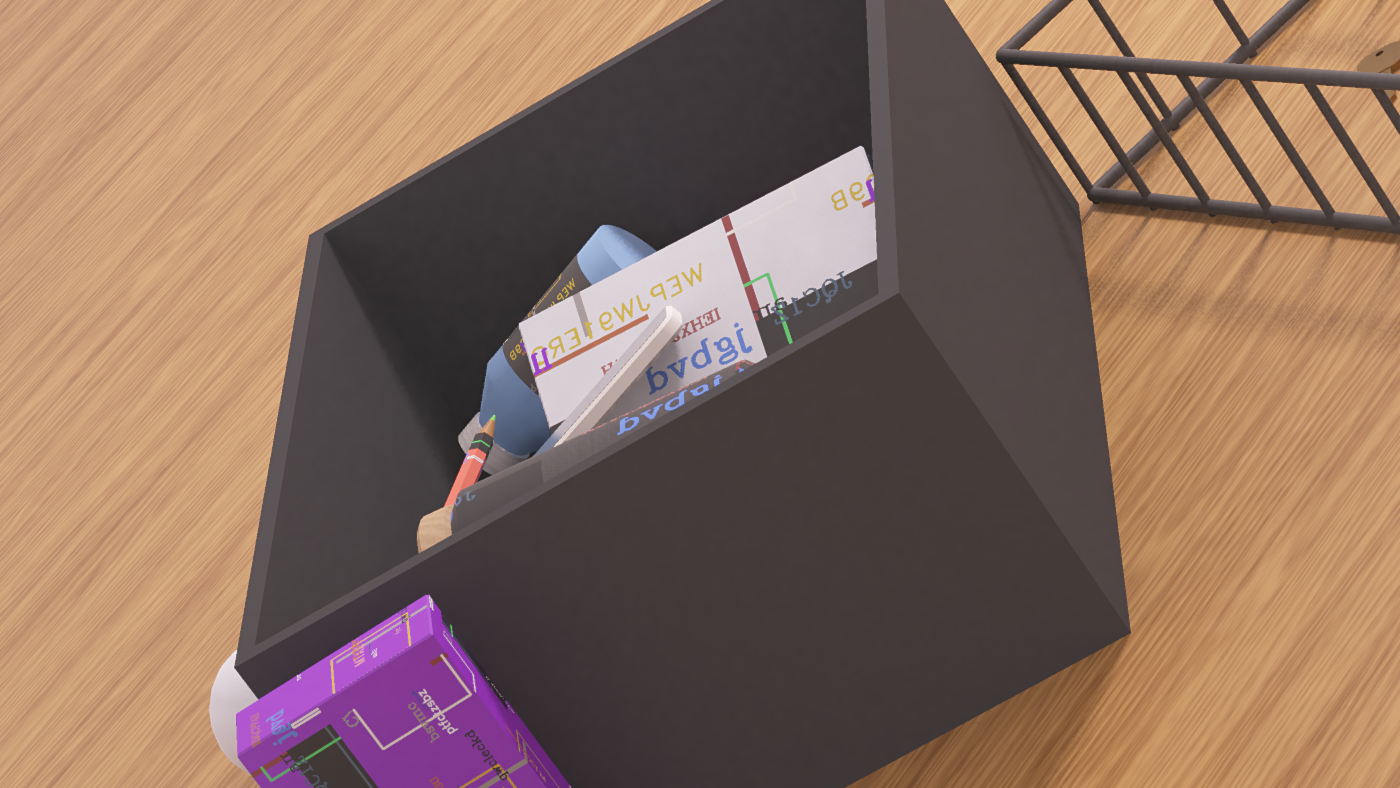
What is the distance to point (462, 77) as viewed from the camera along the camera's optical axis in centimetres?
315.0

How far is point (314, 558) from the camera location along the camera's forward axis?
2.293m

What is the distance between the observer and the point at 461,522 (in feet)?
7.179

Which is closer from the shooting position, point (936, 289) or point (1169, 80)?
point (936, 289)

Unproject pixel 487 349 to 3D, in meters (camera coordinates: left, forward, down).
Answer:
(0.096, 2.548, -0.020)

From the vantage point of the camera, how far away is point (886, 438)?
212.8 cm

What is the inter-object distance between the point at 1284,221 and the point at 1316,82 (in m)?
0.123

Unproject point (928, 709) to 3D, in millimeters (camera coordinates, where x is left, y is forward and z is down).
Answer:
(-88, 2180, 122)

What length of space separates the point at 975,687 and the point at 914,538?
6.9 centimetres

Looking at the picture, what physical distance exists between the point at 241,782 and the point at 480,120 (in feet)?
2.088

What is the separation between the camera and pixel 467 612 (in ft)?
7.096

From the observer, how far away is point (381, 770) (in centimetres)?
211.5

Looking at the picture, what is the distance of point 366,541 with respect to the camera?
2.362 meters

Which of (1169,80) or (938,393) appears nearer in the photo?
(938,393)

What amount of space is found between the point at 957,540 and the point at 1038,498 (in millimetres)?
35

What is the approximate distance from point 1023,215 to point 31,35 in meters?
1.457

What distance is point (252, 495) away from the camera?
2813mm

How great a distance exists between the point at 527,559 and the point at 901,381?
160 millimetres

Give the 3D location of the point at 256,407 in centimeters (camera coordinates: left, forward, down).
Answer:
(22.8, 291.1, 0.7)

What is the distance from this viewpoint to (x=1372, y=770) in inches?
77.89

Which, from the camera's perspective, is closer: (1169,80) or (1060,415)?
(1060,415)
